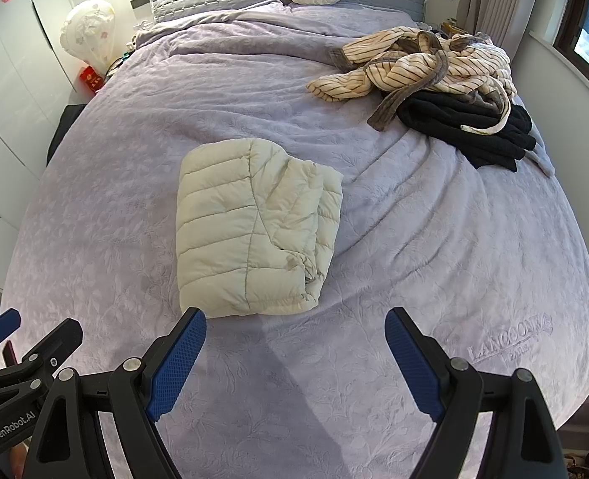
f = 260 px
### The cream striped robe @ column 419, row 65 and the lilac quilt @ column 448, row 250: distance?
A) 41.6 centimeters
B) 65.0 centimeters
A

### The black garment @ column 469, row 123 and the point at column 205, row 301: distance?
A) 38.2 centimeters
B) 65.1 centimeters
B

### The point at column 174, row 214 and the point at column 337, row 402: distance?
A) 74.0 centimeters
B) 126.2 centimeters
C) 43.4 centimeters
C

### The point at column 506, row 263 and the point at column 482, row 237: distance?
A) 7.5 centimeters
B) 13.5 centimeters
A

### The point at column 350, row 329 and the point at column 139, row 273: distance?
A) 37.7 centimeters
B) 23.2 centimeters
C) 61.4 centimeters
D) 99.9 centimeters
A

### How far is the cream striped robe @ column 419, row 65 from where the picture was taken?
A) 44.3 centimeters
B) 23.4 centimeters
A

